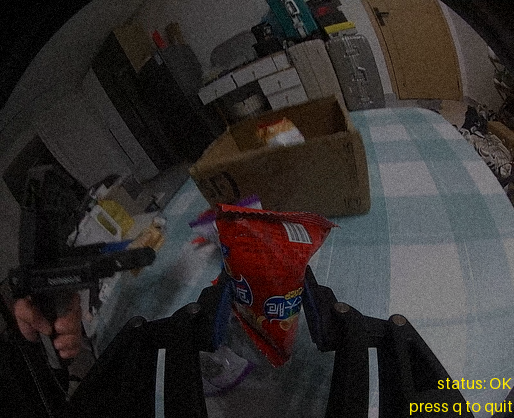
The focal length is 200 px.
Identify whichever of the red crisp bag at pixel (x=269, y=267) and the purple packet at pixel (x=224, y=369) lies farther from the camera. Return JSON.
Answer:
{"result": "purple packet"}
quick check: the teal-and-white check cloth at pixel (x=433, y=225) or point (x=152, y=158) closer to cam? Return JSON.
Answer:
{"result": "teal-and-white check cloth at pixel (x=433, y=225)"}
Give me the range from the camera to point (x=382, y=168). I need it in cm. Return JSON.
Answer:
{"result_cm": 25.3}
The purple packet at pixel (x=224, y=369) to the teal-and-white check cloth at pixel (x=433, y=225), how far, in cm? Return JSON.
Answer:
{"result_cm": 26.3}
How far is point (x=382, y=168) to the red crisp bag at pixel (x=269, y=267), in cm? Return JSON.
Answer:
{"result_cm": 26.0}
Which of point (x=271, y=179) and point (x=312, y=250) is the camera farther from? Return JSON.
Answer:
{"result": "point (x=271, y=179)"}
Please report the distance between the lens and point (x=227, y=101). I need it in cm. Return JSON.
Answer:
{"result_cm": 201.4}
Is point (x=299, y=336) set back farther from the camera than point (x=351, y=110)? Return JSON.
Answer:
{"result": false}
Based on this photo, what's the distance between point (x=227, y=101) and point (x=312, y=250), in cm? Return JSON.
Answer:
{"result_cm": 245.9}
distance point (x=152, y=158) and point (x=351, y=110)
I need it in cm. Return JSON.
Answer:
{"result_cm": 306.0}
